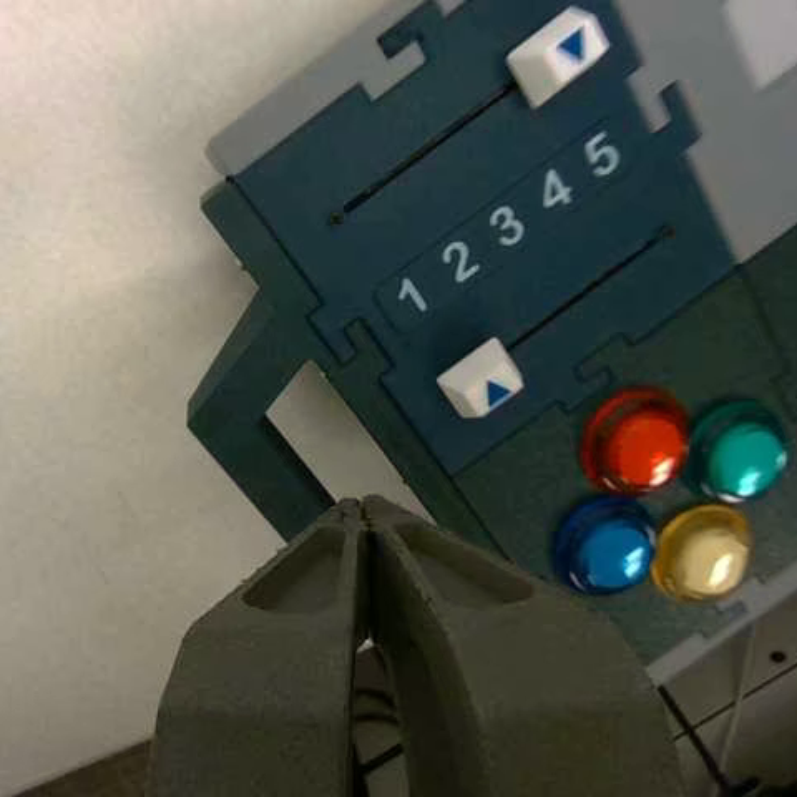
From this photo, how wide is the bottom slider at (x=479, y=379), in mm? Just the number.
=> 20
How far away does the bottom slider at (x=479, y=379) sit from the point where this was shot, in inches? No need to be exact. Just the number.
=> 7
